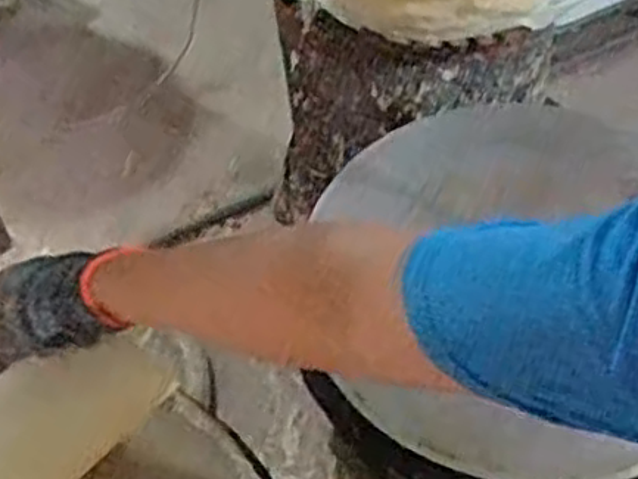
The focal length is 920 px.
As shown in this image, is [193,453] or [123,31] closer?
[193,453]

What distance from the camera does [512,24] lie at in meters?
0.962

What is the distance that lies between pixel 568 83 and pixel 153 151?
0.892 meters

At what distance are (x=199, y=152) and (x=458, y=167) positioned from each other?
108.9 centimetres

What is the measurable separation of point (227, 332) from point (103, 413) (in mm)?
238

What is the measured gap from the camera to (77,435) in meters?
0.708

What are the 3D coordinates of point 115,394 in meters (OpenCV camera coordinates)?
(-0.160, 0.122, 0.739)

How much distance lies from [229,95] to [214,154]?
18.0 centimetres

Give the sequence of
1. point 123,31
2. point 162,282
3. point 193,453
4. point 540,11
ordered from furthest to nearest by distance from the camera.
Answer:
point 123,31 > point 540,11 > point 193,453 > point 162,282

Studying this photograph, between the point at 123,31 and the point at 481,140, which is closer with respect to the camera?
the point at 481,140

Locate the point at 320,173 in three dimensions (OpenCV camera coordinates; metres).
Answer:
(0.003, -0.092, 1.257)

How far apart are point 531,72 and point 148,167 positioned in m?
0.972

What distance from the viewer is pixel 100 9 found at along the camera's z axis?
7.030 ft

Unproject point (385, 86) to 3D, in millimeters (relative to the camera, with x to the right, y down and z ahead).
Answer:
(79, -182, 1078)

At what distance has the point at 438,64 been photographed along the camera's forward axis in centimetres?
104.3

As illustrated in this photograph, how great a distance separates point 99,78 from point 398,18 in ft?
3.109

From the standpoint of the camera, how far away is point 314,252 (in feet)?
1.616

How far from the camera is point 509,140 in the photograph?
83.6cm

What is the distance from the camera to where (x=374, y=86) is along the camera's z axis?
1089mm

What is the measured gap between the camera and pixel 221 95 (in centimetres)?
196.8

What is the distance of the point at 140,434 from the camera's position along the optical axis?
671mm

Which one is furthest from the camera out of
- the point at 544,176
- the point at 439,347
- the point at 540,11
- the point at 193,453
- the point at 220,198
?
the point at 220,198
